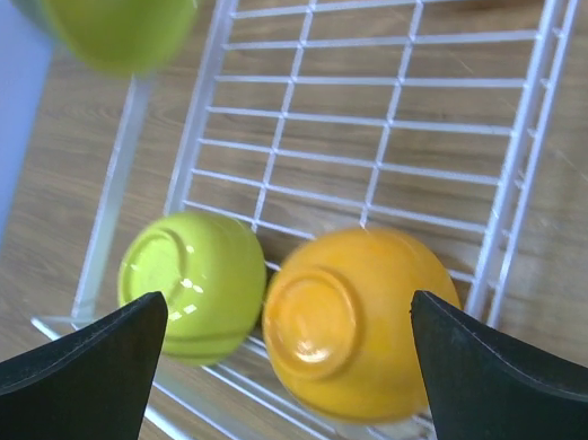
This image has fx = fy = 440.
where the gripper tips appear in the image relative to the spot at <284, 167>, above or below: Below.
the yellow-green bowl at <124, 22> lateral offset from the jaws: 8.2 centimetres left.
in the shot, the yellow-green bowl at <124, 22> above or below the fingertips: Above.
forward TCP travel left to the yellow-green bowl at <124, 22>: 14.6 centimetres.
